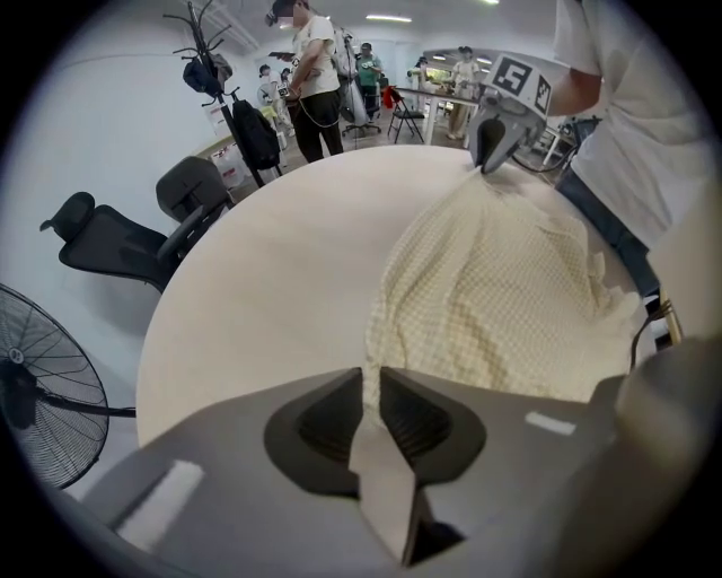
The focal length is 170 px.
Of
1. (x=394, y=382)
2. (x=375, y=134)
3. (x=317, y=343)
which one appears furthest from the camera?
(x=375, y=134)

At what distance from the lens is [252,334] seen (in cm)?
14.5

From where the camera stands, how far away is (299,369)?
0.129 m

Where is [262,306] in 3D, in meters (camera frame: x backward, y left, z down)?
(-0.158, 0.104, 0.020)

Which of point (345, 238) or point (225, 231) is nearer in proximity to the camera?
point (345, 238)

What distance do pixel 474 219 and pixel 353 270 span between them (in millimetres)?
175

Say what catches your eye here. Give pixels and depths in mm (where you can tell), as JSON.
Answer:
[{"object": "coat rack", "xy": [200, 38]}, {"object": "fabric", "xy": [496, 295], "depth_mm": 146}]

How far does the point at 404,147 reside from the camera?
0.304 m

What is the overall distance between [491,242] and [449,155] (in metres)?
0.254

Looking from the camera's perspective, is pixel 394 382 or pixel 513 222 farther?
pixel 513 222

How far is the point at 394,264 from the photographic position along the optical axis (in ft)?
0.555

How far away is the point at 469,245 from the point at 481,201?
0.349 feet

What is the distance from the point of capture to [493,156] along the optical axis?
191 millimetres

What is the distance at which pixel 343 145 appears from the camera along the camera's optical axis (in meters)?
1.981

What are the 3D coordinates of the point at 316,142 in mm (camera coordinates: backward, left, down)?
(-1295, 457, -1373)

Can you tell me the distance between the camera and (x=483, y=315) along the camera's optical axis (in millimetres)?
138

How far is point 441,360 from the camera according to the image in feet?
0.410

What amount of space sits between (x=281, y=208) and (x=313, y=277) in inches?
5.66
